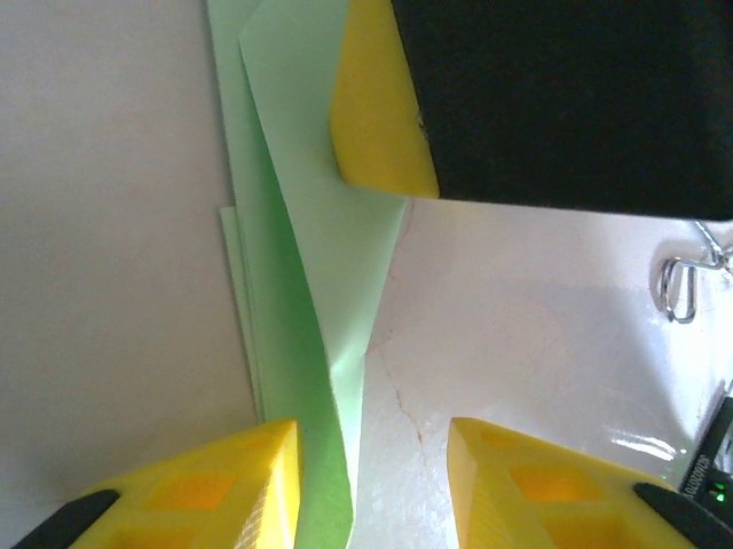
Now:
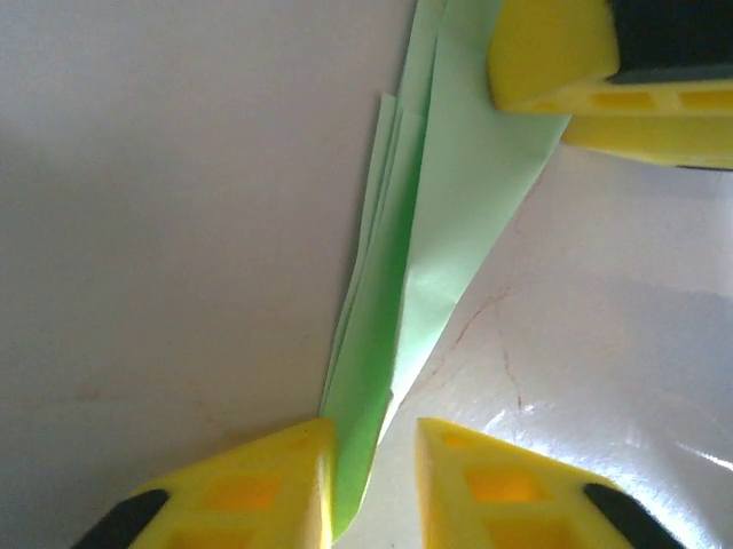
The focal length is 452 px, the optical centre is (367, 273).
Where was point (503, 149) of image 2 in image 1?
[363, 207]
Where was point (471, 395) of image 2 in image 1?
[368, 437]
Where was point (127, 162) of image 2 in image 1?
out of view
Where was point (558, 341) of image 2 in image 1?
[450, 370]
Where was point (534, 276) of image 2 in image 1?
[416, 315]
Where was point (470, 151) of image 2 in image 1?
[329, 214]
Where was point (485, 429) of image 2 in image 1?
[388, 466]
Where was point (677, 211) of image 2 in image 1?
[549, 232]
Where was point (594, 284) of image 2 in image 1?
[479, 312]
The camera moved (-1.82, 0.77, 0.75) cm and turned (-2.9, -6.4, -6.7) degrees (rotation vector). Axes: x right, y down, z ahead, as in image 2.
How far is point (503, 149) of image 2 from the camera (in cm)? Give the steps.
Same point in image 1: (363, 207)
Lens distortion: small
Without the rotation = (363, 207) rotated by (2.9, 6.4, 6.7) degrees = (423, 186)
Parallax in x = 423 - 503 = -80 px
Pixels from centre = 423 - 367 = 56 px
Depth = (focal length × move right - pixels from centre × move ahead) / parallax = (452 × (-1.82) - 56 × 0.75) / (-80) = (-822.64 - 42) / (-80) = -864.64 / (-80) = 10.8 cm
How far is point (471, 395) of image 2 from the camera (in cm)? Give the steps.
Same point in image 1: (368, 437)
Lens distortion: small
Without the rotation = (368, 437) rotated by (2.9, 6.4, 6.7) degrees = (401, 414)
Parallax in x = 401 - 471 = -70 px
Pixels from centre = 401 - 367 = 34 px
Depth = (focal length × move right - pixels from centre × move ahead) / parallax = (452 × (-1.82) - 34 × 0.75) / (-70) = (-822.64 - 25.5) / (-70) = -848.14 / (-70) = 12.1 cm
